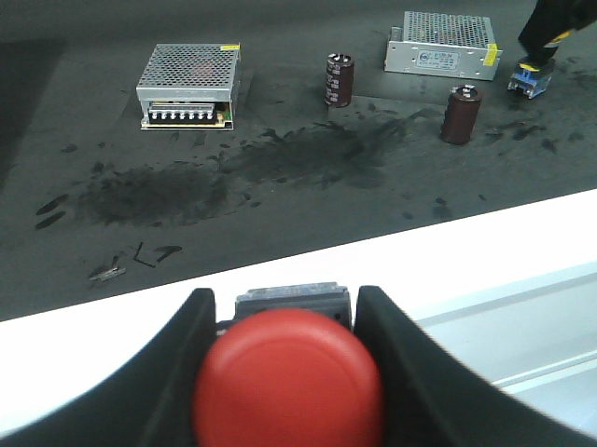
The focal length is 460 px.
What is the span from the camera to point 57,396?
0.856 feet

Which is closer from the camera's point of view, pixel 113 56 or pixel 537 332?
pixel 537 332

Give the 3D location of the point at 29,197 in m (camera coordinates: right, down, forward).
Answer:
(-0.227, -0.005, 0.408)

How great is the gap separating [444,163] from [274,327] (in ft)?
1.274

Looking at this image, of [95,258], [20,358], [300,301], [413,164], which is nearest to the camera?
[300,301]

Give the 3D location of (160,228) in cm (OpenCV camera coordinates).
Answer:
(-10.5, 2.1, 38.0)

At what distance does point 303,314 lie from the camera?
0.095 metres

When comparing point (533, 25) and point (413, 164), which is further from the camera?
point (533, 25)

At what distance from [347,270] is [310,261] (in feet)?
0.087

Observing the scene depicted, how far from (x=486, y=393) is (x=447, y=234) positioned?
28.3cm

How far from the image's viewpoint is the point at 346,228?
1.245 ft

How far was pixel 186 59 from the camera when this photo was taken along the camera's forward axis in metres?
0.524

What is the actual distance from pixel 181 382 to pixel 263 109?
0.459m

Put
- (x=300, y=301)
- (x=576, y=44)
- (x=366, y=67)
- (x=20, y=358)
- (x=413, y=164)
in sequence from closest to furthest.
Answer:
(x=300, y=301)
(x=20, y=358)
(x=413, y=164)
(x=366, y=67)
(x=576, y=44)

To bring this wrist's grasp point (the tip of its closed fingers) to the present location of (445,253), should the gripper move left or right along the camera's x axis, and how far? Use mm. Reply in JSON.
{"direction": "right", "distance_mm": 111}

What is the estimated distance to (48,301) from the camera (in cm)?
32.8

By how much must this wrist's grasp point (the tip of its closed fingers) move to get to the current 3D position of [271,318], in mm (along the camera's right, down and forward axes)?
(-4, -7, -27)

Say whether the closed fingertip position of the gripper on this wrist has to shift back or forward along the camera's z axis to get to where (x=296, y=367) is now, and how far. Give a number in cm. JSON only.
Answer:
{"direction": "back", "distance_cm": 3.4}

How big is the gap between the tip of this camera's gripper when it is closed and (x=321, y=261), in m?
0.204

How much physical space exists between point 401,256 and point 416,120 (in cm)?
22.1

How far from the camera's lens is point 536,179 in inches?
16.72

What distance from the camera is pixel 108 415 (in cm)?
6.6

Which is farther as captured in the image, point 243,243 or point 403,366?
point 243,243

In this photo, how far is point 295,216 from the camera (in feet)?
1.279

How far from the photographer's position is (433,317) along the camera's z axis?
1.046 feet

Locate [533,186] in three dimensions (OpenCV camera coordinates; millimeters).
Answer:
(219, -15, 417)
